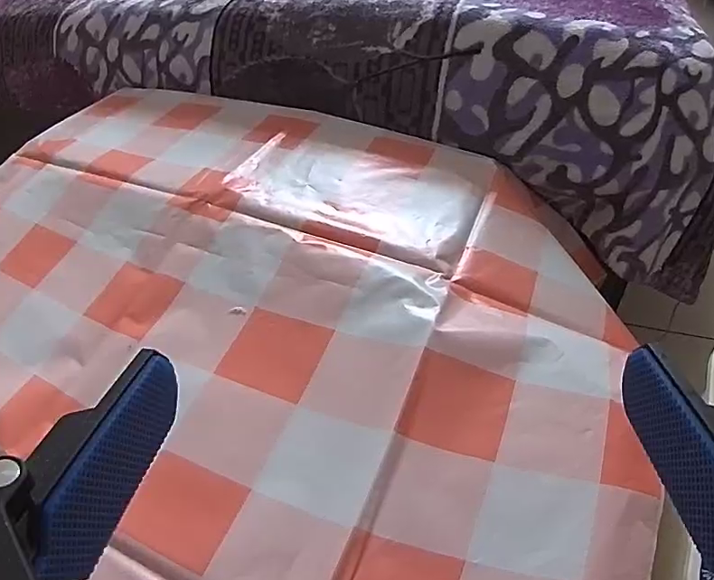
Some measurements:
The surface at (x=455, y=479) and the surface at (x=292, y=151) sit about 12.5 inches from each other.
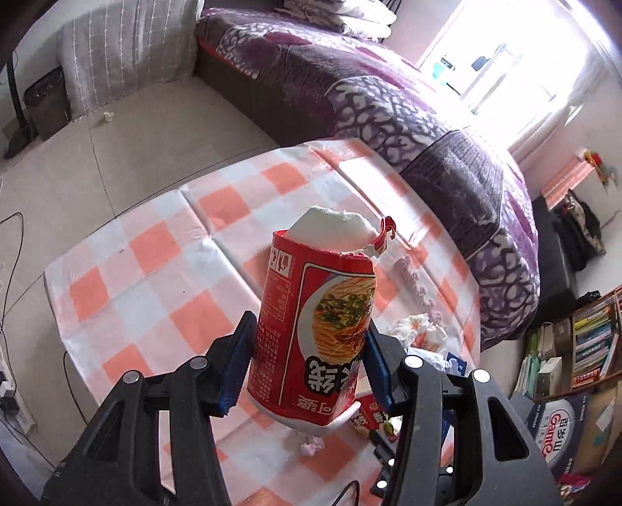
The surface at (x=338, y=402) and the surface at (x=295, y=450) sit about 8.2 inches from each other.
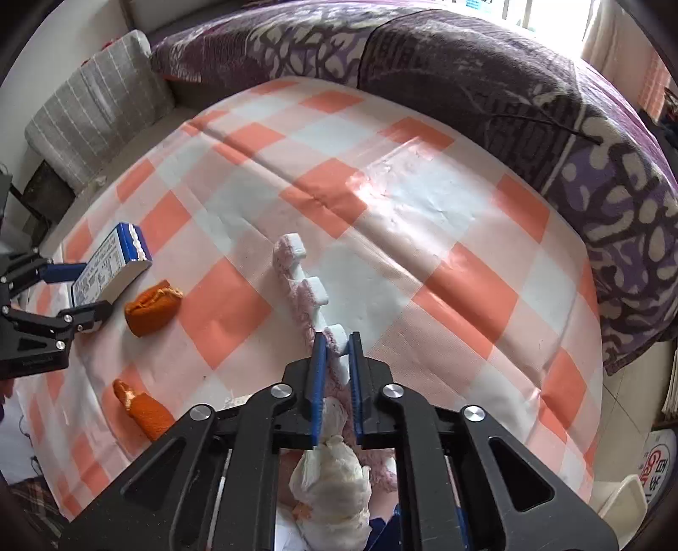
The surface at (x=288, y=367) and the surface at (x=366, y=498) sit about 2.8 inches from each other.
